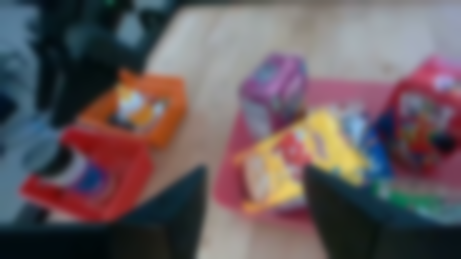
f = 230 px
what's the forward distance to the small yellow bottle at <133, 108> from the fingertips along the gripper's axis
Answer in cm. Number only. 19.8
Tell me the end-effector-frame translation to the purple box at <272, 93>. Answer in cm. 2.8 to the right; 1.3 up; 12.9 forward
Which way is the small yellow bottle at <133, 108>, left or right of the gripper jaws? left
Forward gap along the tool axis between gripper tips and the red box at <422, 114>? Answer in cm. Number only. 11.3
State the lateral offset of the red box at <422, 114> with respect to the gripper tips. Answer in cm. 16.8 to the right
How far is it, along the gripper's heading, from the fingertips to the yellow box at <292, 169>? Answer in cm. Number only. 11.3
